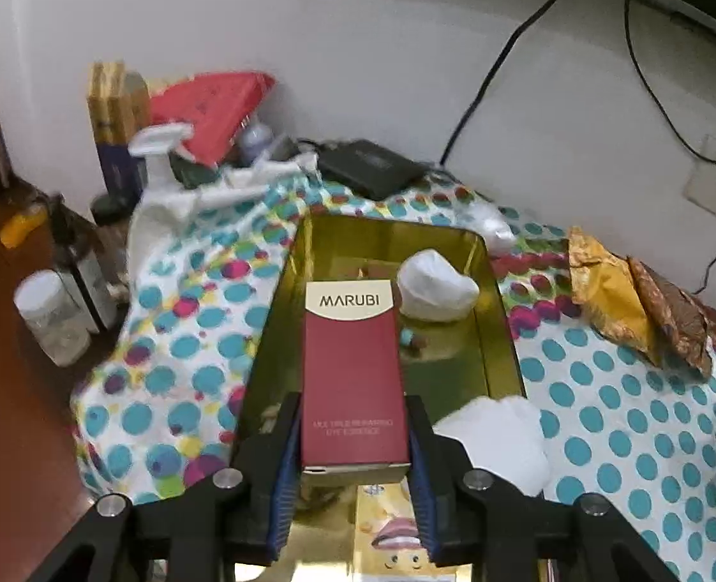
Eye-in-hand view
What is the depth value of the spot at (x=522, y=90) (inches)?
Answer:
15.4 in
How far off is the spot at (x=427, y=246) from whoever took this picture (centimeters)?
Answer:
33.5 cm
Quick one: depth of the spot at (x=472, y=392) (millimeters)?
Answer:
269 mm
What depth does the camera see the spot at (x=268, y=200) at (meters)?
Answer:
0.428 m
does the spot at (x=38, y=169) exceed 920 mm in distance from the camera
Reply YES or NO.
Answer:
YES
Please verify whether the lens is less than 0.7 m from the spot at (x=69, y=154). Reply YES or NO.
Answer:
NO
